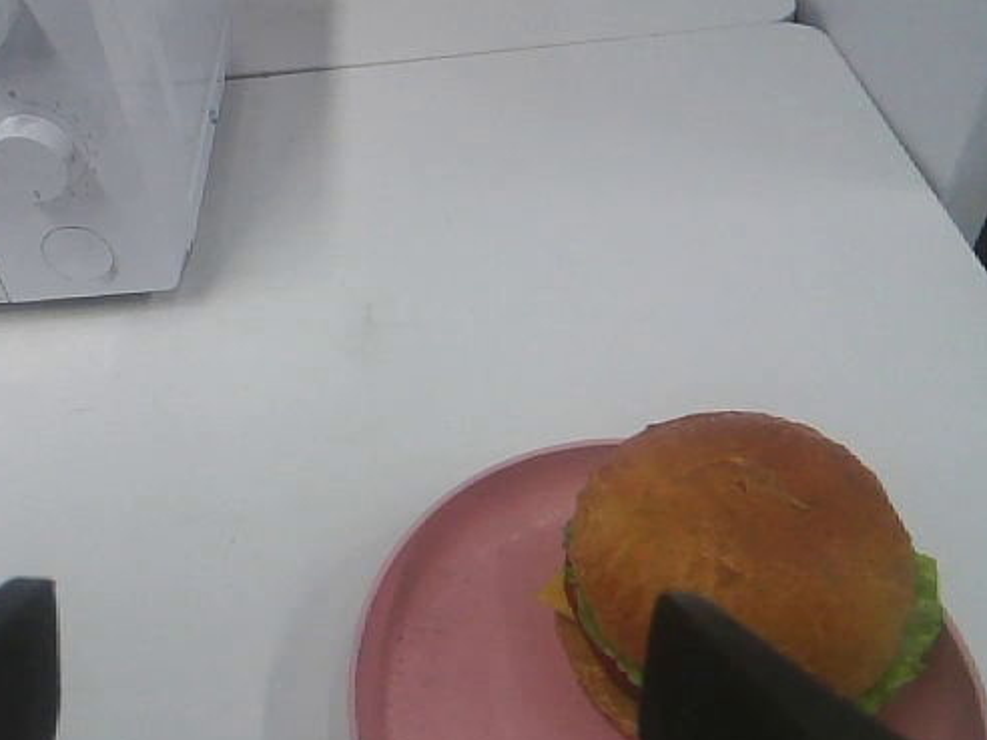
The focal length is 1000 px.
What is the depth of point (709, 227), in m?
0.541
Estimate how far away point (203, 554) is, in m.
0.426
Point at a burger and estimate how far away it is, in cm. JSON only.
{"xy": [733, 544], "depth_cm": 28.9}
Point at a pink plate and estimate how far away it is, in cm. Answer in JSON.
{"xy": [450, 730], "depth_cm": 35.6}
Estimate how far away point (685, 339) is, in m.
0.484
